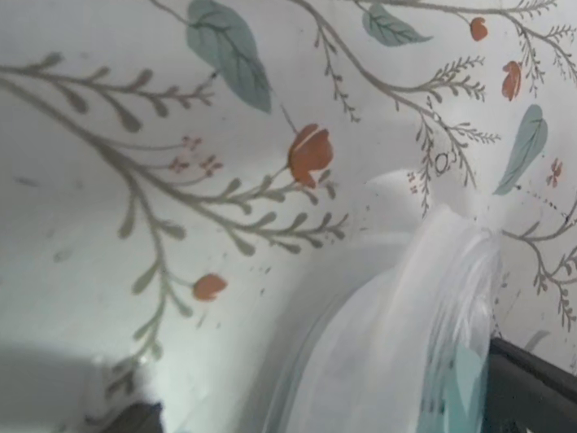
Out of the point at column 517, row 211 and the point at column 269, row 264, the one further from the camera is the point at column 517, row 211.
From the viewpoint of this photo, the point at column 268, row 4 is 4 inches away.
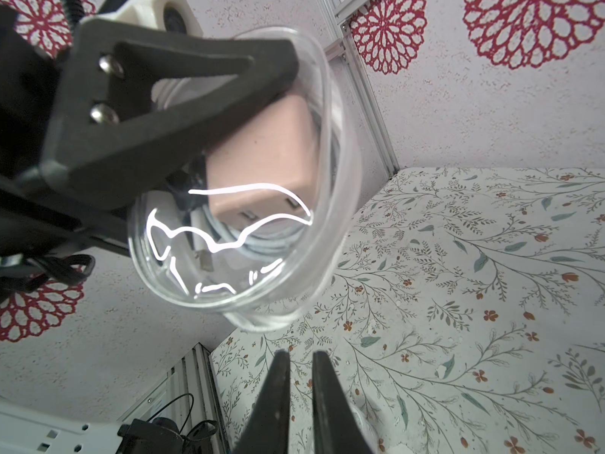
Out of the point at column 34, row 253 and the point at column 350, row 433, the one further from the camera is the point at column 34, row 253.
From the viewpoint of this photo, the point at column 561, row 415 is 10 inches away.
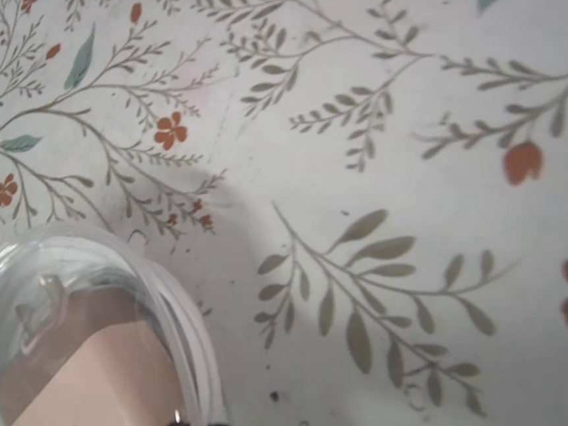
Out of the point at column 357, row 73 and the point at column 455, row 345, the one further from the camera is the point at column 357, row 73.
From the viewpoint of this photo, the point at column 381, row 270 is 5 inches away.
